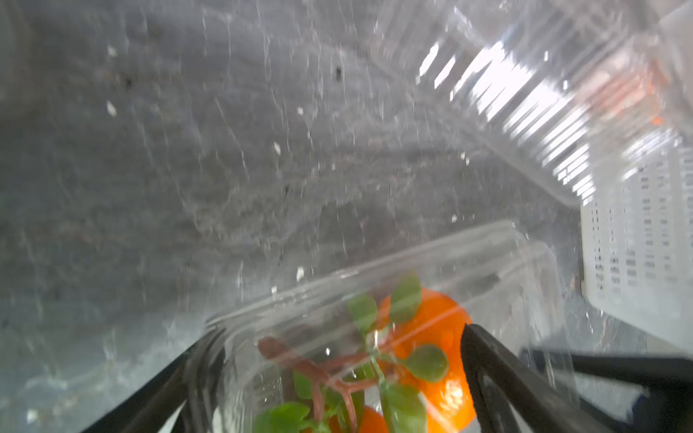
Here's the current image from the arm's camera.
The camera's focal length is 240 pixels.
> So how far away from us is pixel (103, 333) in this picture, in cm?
It's about 10.1 cm away.
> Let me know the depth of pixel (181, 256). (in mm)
I'd say 115 mm.
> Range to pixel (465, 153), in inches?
About 8.5 in from the camera.
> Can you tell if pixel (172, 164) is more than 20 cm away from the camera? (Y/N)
N
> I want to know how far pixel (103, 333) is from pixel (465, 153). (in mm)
Somewhere around 255 mm.
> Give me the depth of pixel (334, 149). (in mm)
Around 155 mm.
